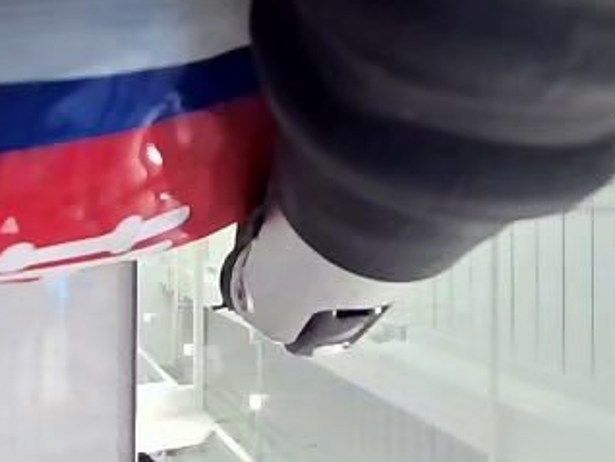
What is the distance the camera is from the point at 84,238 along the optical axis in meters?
0.115

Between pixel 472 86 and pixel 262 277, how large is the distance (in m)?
0.074

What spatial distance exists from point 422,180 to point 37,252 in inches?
3.00

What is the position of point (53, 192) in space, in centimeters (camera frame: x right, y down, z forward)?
(-4.8, -0.7, 10.7)

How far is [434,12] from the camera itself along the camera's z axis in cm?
6.4

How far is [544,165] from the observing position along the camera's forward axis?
0.083 m

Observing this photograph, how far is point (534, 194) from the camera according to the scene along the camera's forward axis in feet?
0.278

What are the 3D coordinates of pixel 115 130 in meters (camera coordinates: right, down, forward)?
(-0.035, -0.018, 0.103)

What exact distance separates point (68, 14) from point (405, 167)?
56 mm

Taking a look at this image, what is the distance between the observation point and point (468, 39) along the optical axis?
0.066m

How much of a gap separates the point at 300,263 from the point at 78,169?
4.8 centimetres

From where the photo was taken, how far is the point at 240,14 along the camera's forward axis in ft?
0.302

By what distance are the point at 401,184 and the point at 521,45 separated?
1.06 inches

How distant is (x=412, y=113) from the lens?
77 mm

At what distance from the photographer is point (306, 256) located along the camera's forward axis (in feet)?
0.383

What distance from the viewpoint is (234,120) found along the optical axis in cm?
10.4

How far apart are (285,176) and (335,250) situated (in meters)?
0.018

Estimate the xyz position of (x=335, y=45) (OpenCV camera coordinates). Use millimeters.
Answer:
(4, -24, 73)
